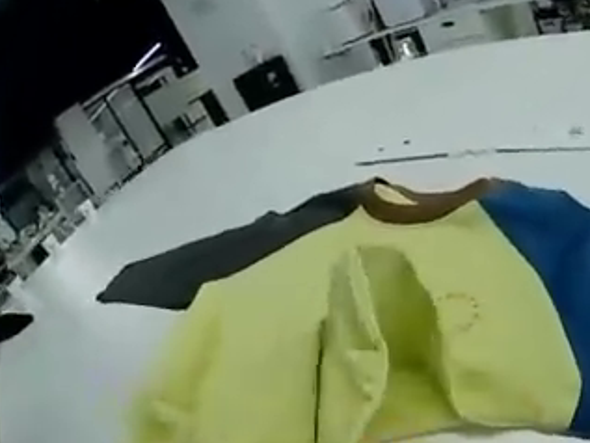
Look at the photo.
In this image, the depth of the surface at (564, 4) is roughly 3.14m.
In this image, the depth of the surface at (514, 183) is roughly 0.27m.
In this image, the depth of the surface at (378, 60) is roughly 3.06m.
In this image, the depth of the surface at (406, 172) is roughly 0.40m.
In this image, the depth of the surface at (302, 161) is roughly 0.60m.
